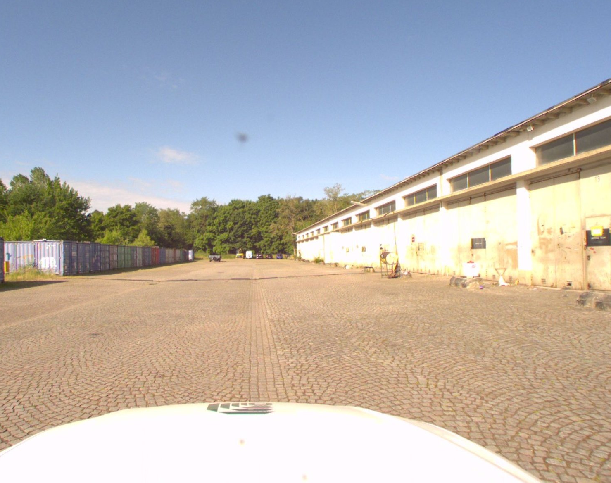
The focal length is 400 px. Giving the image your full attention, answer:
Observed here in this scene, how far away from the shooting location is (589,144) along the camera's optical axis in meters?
13.5

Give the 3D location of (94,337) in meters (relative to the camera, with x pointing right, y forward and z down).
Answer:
(-3.96, 6.85, 1.77)

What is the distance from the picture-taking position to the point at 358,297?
13.5m

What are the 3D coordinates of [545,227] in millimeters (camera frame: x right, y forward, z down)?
(7779, 15101, -425)

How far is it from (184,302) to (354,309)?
18.0 feet

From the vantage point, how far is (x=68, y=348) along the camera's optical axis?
5.99 metres

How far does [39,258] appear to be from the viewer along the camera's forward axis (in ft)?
84.4

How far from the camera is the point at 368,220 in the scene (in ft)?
111

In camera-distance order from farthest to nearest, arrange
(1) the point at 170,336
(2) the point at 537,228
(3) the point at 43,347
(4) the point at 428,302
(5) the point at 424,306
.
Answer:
1. (2) the point at 537,228
2. (4) the point at 428,302
3. (5) the point at 424,306
4. (1) the point at 170,336
5. (3) the point at 43,347

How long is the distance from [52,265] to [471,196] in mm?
26225

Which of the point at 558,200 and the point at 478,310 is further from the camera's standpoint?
the point at 558,200

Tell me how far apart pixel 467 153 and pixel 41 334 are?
17853 millimetres

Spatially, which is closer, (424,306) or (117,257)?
(424,306)

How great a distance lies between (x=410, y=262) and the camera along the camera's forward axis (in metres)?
26.7

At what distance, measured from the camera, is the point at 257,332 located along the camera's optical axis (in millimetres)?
7972

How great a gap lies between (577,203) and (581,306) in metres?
4.81

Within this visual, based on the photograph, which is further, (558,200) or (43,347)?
(558,200)

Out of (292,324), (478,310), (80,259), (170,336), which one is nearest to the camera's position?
(170,336)

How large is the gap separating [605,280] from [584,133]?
169 inches

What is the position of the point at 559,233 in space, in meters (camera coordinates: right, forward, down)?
(7.85, 14.48, -0.22)

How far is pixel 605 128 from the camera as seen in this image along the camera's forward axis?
12.9 metres

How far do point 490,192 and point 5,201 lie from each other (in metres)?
62.2

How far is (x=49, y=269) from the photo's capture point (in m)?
25.8
